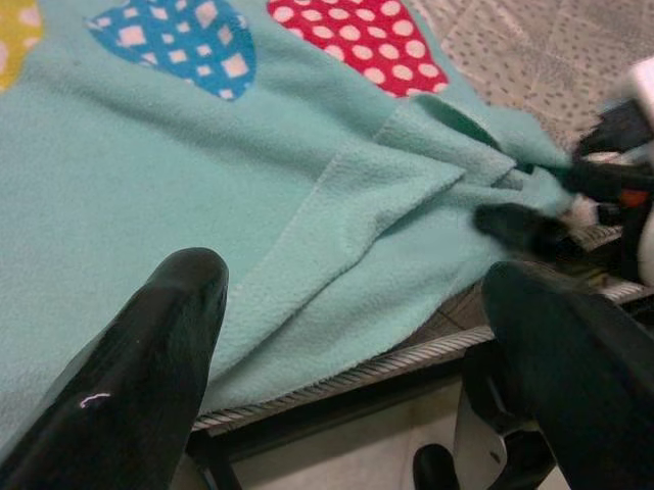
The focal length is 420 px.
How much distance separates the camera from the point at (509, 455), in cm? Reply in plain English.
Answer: The camera sees the point at (509, 455) at a depth of 28.2 centimeters.
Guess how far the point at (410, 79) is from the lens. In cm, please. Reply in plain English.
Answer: From the lens, the point at (410, 79) is about 36.7 centimeters away.
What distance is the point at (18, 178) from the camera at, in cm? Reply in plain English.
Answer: From the viewpoint of this photo, the point at (18, 178) is 23.3 centimeters away.
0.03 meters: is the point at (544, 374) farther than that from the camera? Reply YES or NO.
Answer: YES
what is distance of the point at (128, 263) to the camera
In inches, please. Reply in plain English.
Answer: The range from the camera to the point at (128, 263) is 8.7 inches.
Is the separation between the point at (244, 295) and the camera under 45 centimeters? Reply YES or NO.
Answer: YES
